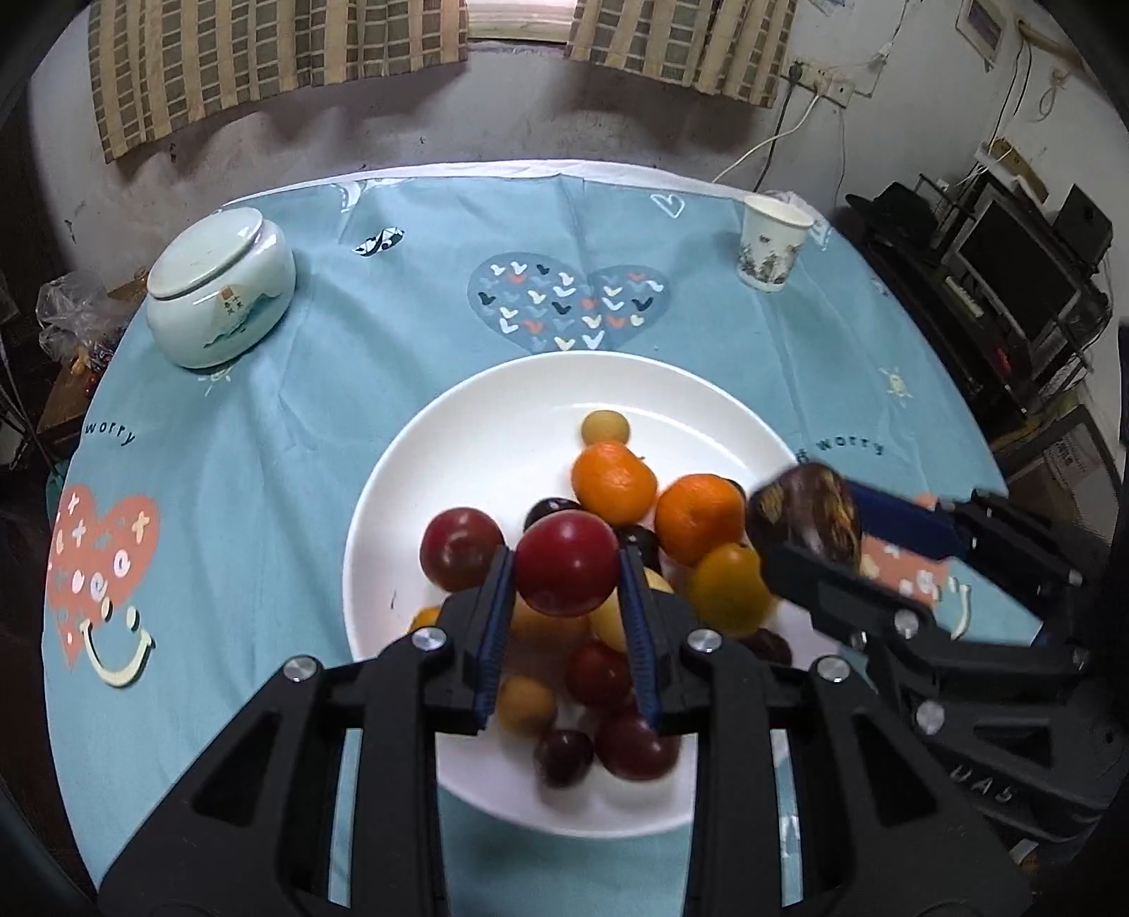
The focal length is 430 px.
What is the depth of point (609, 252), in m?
0.37
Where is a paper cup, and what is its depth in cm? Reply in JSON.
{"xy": [773, 243], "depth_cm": 33.5}
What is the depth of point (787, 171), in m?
0.87
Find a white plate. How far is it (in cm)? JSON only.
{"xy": [423, 478], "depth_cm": 21.3}
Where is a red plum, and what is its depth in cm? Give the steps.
Location: (566, 562)
Endpoints: (566, 510), (566, 618)
Size in the image = 618 - 510 = 108 px
Physical size ~ 3.0 cm
Distance = focal length * physical size / size in the image = 430 * 3.0 / 108 = 11.9 cm
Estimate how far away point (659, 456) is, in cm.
25.0
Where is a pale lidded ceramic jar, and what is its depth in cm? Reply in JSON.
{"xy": [221, 293], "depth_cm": 21.0}
